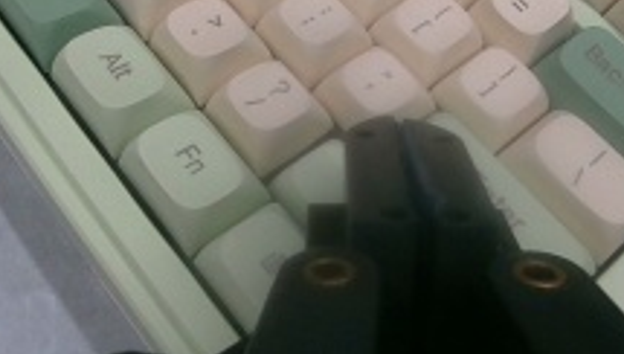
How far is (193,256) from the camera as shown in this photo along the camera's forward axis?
108mm

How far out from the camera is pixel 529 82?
120mm

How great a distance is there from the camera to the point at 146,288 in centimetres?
10.6

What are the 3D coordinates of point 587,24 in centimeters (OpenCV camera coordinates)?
(6.0, -3.3, 13.2)

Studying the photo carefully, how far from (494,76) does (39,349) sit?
10.0 cm

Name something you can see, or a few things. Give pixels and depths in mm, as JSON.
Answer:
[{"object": "Backspace key", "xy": [619, 91], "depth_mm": 119}]

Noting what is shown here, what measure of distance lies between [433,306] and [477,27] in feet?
0.236

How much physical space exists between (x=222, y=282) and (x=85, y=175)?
0.032 m

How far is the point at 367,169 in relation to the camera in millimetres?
86

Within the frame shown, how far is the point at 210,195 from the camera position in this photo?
105 mm

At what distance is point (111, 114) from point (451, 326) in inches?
2.68

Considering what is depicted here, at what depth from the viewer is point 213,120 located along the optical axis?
11.7 cm

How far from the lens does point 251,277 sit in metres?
0.099

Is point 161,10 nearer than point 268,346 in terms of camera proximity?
No

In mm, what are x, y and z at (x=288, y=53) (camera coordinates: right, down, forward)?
(-4, -24, 122)

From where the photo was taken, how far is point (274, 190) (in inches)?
4.37

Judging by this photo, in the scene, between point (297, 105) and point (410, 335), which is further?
point (297, 105)
